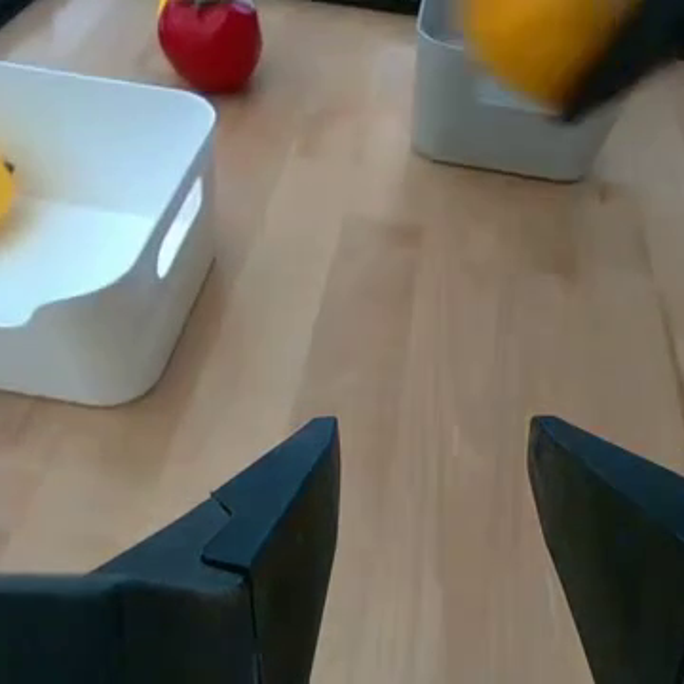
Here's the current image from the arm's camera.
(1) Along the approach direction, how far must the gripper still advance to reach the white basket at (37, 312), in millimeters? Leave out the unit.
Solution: 111
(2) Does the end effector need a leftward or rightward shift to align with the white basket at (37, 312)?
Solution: left
